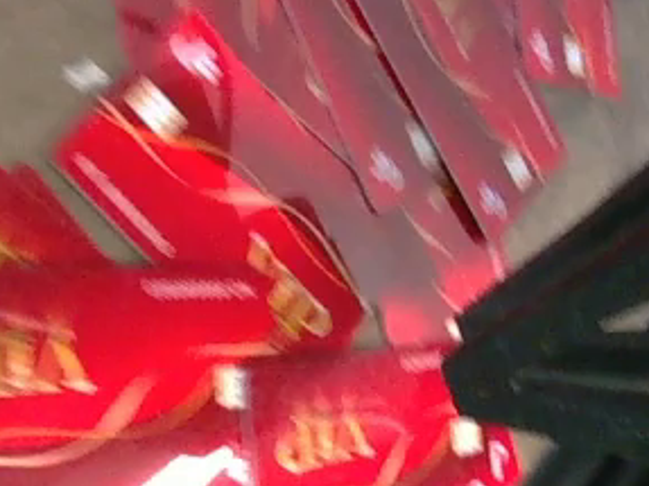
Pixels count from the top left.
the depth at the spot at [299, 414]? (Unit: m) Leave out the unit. 0.210
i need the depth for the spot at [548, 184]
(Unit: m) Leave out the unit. 0.291
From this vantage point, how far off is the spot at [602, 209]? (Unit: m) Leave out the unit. 0.189
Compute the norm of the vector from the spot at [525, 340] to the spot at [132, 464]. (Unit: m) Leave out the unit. 0.083
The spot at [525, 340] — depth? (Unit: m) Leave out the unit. 0.174
